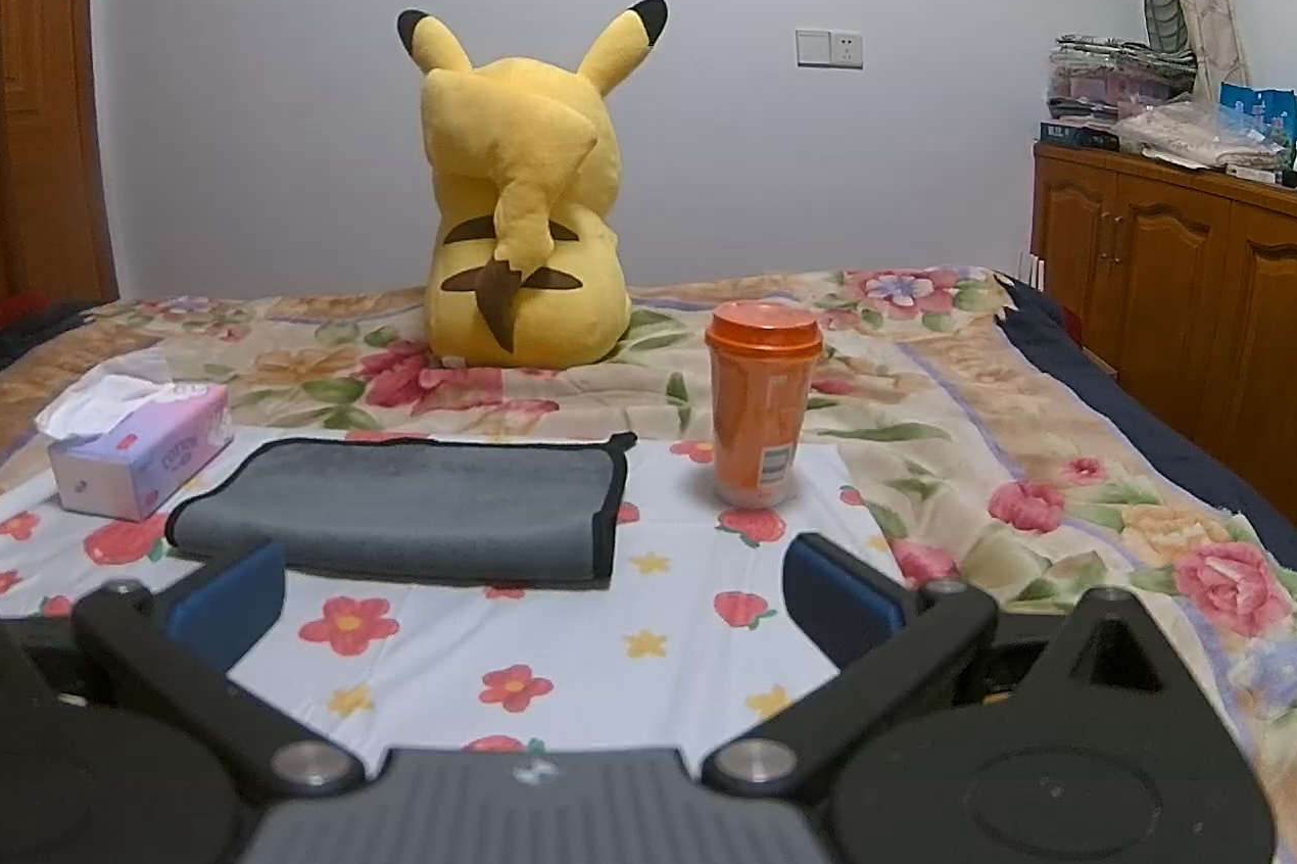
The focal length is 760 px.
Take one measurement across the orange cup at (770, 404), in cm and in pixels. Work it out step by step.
True span: about 6.6 cm
Edge pixels: (713, 404), (806, 404)
Apparent span = 806 - 713 = 93 px
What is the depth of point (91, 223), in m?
1.882
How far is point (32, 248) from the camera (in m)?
1.640
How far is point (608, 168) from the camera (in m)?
0.906
